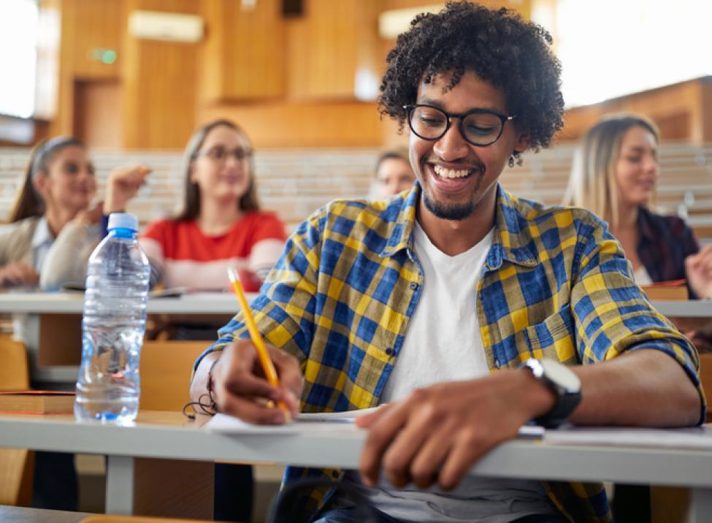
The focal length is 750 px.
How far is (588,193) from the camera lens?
264 centimetres

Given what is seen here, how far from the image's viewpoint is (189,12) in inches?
411

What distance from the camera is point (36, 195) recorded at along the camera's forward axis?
2.97 meters

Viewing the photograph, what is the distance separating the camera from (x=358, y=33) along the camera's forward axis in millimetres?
10086

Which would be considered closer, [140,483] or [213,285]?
[140,483]

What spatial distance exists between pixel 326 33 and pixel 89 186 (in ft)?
25.4

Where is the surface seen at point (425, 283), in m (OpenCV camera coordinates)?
(0.11, 0.04, 1.19)

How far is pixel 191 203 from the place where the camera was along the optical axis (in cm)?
274

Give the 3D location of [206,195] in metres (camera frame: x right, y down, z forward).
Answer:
(-0.55, -0.24, 2.74)

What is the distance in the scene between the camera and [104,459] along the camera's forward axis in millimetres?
2068

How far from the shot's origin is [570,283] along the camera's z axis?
1.14 meters

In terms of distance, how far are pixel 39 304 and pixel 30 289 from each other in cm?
73

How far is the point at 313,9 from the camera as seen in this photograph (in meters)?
10.3

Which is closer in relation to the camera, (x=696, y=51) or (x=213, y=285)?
(x=213, y=285)

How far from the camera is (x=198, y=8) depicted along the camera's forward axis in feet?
34.4

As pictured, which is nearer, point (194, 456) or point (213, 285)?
point (194, 456)

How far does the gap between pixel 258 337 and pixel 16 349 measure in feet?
3.14

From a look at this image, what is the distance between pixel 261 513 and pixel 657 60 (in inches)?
290

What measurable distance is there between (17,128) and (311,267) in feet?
31.9

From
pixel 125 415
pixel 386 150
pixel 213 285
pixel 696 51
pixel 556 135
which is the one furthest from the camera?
pixel 696 51

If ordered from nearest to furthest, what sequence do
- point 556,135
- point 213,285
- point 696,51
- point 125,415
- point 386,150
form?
point 125,415 < point 556,135 < point 213,285 < point 386,150 < point 696,51

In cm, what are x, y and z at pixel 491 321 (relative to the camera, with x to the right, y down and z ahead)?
(20, 9, 113)

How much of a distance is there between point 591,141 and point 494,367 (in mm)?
1811
